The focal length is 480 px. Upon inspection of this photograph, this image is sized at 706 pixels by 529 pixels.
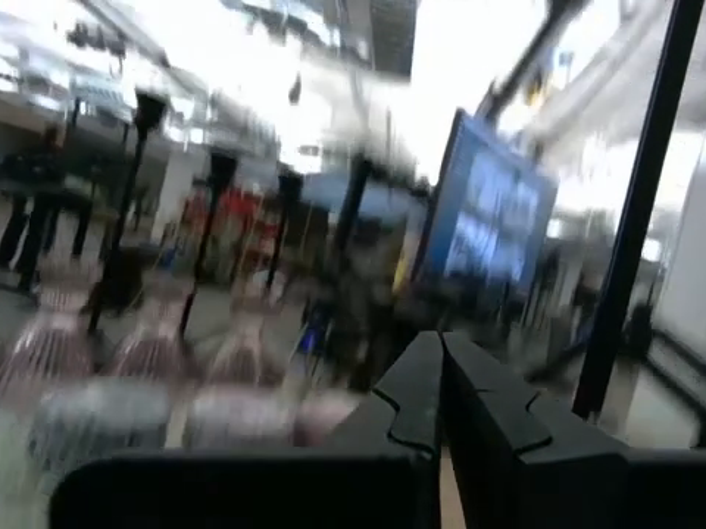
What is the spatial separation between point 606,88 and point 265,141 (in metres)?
2.88

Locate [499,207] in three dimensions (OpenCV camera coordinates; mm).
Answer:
(397, -153, 1253)

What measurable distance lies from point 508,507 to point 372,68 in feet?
14.16

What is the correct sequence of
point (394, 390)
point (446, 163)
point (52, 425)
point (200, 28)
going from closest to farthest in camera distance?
point (394, 390) → point (52, 425) → point (446, 163) → point (200, 28)

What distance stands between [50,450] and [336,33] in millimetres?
4077

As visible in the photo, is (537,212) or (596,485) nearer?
(596,485)

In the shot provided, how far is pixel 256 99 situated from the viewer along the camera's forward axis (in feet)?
14.34

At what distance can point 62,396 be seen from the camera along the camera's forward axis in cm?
25.7

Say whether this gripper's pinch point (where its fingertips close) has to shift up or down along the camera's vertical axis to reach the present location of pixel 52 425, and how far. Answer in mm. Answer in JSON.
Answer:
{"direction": "down", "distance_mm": 55}

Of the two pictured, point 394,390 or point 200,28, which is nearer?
point 394,390

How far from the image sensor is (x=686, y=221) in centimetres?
343.4

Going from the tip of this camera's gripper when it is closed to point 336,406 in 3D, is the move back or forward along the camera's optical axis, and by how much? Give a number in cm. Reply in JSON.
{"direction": "forward", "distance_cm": 20.1}

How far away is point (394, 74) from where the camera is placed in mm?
4000

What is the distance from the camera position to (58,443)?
0.724 feet

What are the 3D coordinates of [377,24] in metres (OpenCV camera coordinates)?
(0.193, -1.810, 3.581)

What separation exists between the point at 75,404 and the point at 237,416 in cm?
7.9

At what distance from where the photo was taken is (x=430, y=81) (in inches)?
153.72

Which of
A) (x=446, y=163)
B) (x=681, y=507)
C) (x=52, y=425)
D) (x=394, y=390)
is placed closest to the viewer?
(x=681, y=507)

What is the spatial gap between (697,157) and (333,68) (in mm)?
3027

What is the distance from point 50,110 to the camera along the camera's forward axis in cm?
452.0

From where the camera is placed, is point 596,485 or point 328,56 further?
point 328,56

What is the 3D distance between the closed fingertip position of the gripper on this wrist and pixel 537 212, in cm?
140.4

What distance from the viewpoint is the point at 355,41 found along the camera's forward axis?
3809 millimetres

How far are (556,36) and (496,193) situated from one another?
2766 mm

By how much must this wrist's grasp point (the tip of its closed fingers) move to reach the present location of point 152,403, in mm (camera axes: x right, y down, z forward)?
(-128, 55, 160)

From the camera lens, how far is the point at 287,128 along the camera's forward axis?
4.39 m

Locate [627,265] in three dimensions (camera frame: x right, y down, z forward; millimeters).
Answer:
(424, 1, 695)
